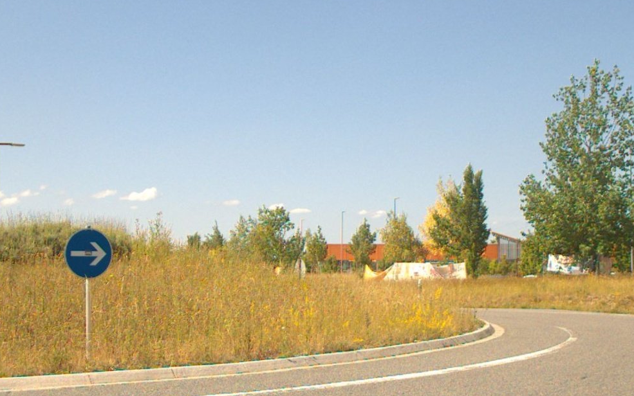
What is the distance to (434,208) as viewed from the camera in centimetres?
7825

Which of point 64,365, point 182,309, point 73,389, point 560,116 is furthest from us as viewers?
point 560,116

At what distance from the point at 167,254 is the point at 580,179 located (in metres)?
36.9

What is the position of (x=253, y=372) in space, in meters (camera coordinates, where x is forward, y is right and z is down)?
(12.18, -0.74, 1.96)

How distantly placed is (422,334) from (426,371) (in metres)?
3.83

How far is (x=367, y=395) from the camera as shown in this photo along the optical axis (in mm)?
10264

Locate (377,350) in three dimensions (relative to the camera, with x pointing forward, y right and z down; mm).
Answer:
(14145, 826, 1989)

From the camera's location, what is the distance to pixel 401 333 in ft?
51.4

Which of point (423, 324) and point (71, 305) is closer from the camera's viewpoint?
point (71, 305)

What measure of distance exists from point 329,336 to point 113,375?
3.37 m

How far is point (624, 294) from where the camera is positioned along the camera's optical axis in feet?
128

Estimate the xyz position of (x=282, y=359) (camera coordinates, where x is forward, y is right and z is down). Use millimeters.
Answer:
(12774, -427, 1895)

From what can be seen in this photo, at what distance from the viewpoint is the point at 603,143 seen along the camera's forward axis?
5276 cm

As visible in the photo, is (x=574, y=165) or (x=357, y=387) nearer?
(x=357, y=387)

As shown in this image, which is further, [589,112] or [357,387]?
[589,112]

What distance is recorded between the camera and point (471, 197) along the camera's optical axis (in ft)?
197

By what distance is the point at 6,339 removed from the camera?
13250 mm

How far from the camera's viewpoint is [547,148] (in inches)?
2137

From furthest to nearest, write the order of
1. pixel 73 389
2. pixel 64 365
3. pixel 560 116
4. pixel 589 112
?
pixel 560 116
pixel 589 112
pixel 64 365
pixel 73 389

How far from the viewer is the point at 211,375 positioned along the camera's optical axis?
38.4 ft

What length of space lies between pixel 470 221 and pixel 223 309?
45.8 m

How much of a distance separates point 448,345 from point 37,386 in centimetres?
702

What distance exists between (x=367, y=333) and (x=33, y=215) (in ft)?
25.7
